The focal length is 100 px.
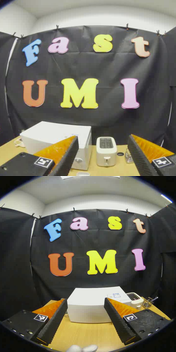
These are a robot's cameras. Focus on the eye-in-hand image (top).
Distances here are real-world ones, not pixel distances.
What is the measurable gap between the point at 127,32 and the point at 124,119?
3.517 feet

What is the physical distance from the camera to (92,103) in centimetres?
90.1

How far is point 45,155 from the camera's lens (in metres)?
0.078

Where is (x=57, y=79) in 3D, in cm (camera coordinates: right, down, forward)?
(-30.1, -9.3, 94.5)

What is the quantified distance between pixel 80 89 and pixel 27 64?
0.723m

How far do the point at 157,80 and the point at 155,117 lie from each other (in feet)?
1.372

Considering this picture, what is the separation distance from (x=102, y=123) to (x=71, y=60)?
755 mm

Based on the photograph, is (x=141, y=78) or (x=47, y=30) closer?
(x=141, y=78)

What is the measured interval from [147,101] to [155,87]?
0.173 metres

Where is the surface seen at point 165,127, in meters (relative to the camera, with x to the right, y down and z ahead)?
(0.789, 0.441, 0.721)

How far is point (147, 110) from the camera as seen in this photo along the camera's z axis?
79.7 cm

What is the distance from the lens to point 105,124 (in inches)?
33.49

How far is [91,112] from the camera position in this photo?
0.887 metres

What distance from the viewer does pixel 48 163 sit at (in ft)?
0.191

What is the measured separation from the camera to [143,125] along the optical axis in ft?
2.581

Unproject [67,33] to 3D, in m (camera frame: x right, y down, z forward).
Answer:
(-0.261, -0.719, 0.978)

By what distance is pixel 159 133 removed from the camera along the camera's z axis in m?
0.731

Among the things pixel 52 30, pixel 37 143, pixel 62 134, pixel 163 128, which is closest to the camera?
pixel 37 143

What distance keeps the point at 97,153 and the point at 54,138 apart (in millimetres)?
269

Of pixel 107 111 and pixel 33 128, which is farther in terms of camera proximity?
pixel 107 111

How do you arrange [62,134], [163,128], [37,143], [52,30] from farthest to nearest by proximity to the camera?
[52,30] → [163,128] → [62,134] → [37,143]

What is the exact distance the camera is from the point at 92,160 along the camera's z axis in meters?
0.525

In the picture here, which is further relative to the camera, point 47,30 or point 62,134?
point 47,30
